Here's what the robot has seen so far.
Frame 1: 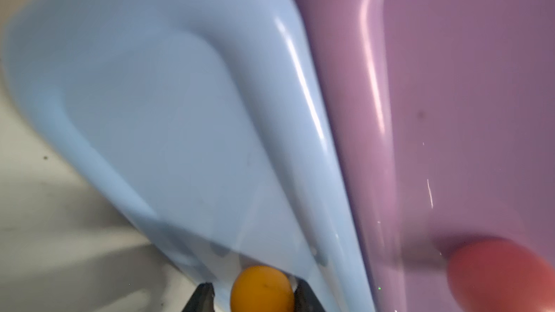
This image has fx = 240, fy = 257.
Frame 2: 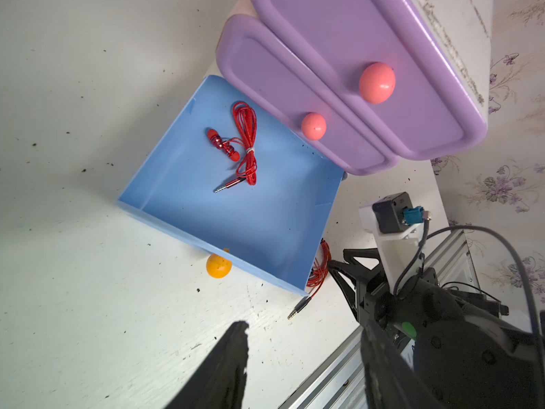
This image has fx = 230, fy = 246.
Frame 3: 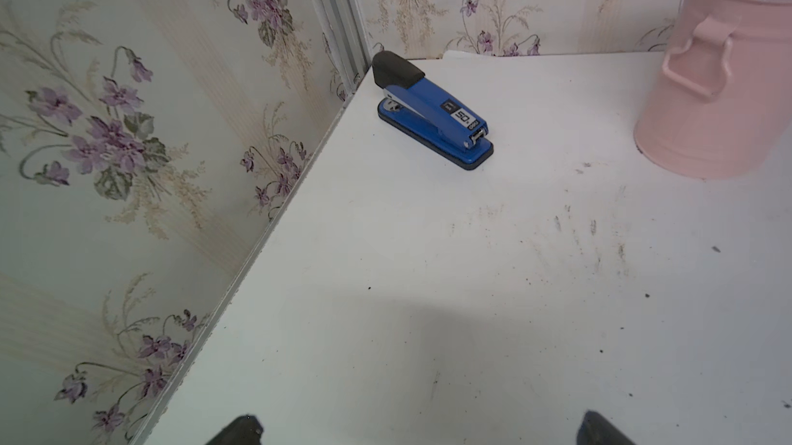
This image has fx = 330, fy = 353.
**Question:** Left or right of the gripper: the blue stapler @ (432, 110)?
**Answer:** Right.

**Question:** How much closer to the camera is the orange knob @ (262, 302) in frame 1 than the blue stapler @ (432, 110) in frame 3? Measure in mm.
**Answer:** 207 mm.

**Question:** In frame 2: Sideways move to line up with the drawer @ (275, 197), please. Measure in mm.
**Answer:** Left 41 mm.

